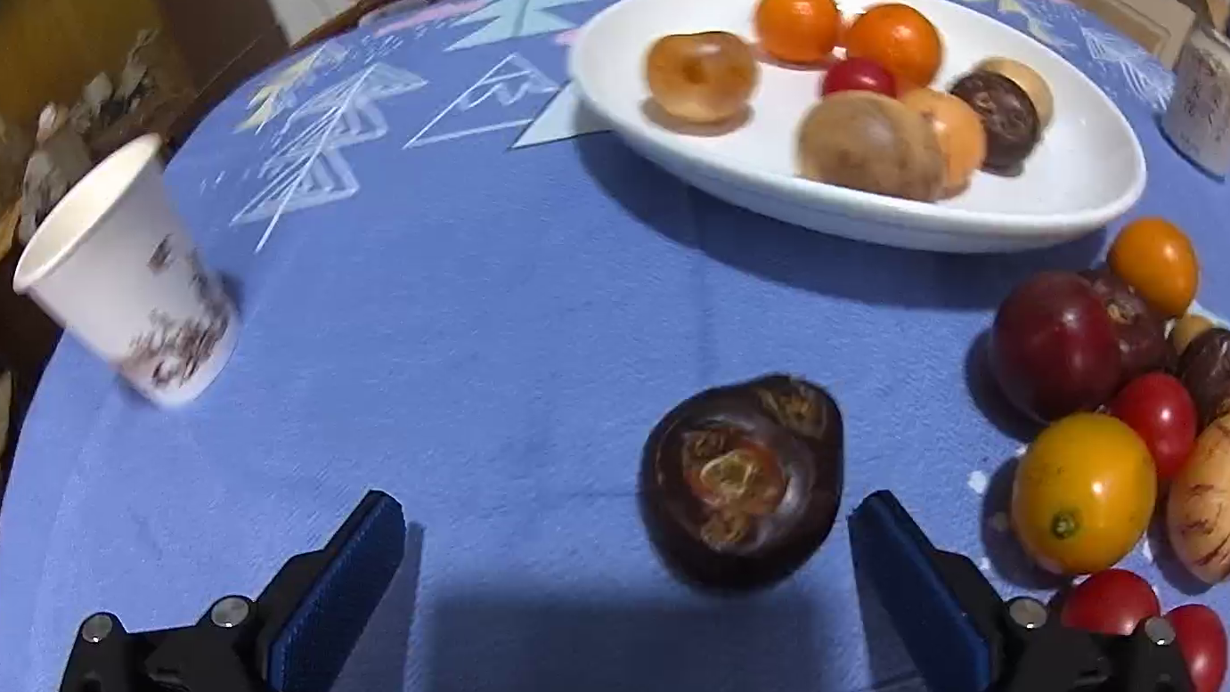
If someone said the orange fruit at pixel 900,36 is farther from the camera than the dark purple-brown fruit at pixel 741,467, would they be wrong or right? right
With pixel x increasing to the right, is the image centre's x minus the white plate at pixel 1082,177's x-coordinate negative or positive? negative
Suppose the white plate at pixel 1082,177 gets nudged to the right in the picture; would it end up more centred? no
